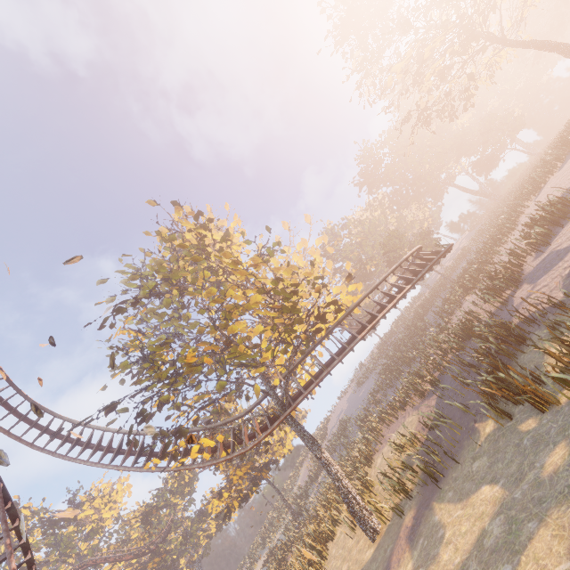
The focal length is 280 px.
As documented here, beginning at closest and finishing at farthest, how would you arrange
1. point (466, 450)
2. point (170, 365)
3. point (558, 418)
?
point (558, 418) → point (466, 450) → point (170, 365)

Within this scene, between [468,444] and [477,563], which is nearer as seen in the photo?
[477,563]

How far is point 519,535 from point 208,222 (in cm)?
1924

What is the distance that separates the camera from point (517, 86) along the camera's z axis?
213 ft

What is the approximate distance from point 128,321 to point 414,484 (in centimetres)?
1610

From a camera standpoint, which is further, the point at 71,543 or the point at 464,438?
the point at 71,543

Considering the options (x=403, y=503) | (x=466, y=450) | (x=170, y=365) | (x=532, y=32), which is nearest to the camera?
(x=466, y=450)

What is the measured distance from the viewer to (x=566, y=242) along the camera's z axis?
42.5 feet

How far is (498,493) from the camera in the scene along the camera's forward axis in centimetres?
714

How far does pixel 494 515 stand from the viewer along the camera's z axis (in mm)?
6602

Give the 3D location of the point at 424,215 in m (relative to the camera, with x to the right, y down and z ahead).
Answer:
(29.31, -14.52, 59.94)

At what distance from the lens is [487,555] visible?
19.0 feet

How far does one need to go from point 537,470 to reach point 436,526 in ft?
14.0

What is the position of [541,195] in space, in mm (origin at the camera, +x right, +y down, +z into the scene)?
(21835, -7606, 24219)

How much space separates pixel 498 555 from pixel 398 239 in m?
42.1

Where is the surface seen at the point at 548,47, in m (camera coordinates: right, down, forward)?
(21.76, -19.62, 23.56)

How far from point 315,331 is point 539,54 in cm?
6983

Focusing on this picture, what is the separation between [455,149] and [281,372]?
62.4 metres

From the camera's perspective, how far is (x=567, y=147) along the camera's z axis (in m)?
23.5

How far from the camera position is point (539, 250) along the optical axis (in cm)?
1494

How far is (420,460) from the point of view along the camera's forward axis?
13031mm

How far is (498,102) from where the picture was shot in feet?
221

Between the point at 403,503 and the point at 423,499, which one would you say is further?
the point at 403,503
